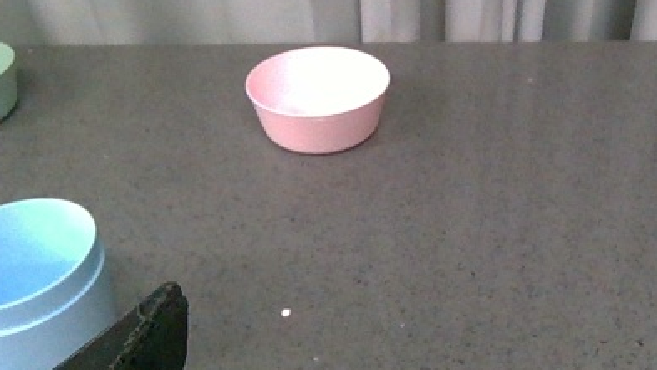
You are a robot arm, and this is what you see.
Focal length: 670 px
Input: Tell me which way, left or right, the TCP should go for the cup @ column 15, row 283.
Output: From what I can see, left.
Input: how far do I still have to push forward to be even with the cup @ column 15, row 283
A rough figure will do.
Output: Estimated 0.19 m.
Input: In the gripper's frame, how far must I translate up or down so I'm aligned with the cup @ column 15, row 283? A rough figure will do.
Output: Move 0.17 m down.
